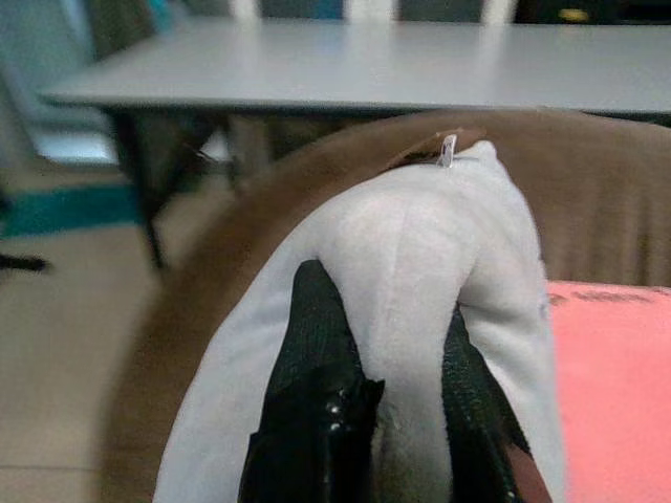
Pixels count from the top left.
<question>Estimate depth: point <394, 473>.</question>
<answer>5.8 centimeters</answer>
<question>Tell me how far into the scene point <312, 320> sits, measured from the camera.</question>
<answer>6.6 centimeters</answer>
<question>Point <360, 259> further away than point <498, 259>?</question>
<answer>no</answer>
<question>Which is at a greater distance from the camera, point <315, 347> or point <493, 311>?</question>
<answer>point <493, 311></answer>
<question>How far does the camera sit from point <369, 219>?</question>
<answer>7.2 centimeters</answer>
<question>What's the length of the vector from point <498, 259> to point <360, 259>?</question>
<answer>4.1 centimeters</answer>
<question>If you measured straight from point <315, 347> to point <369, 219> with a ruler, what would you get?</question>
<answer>2.3 centimeters</answer>
